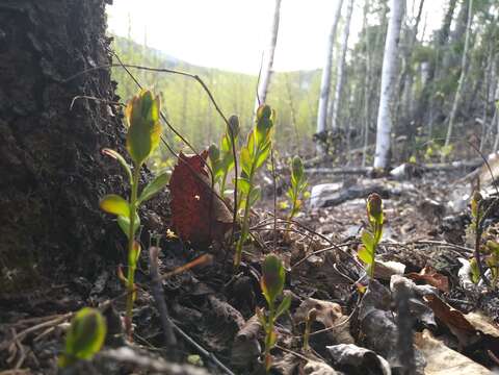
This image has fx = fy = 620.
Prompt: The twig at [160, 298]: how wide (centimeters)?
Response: 0.3

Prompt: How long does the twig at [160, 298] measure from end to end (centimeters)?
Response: 4.3

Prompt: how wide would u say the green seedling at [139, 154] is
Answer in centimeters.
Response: 3.2

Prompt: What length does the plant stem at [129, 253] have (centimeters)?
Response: 8.4

